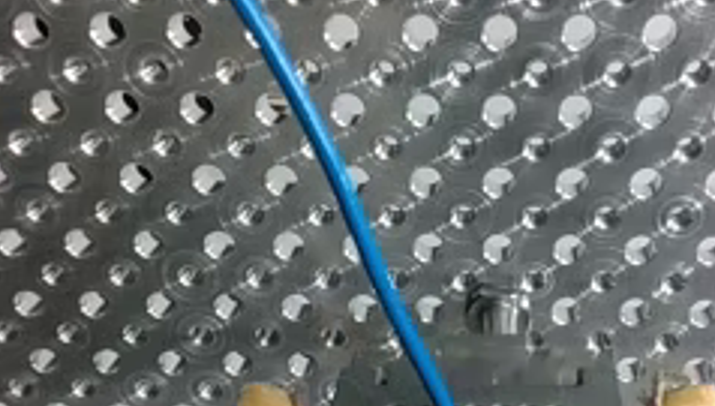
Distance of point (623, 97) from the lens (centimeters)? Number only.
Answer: 23.2
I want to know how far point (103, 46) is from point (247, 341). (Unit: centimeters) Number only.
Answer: 9.2
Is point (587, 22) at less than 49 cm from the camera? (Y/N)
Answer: Y.
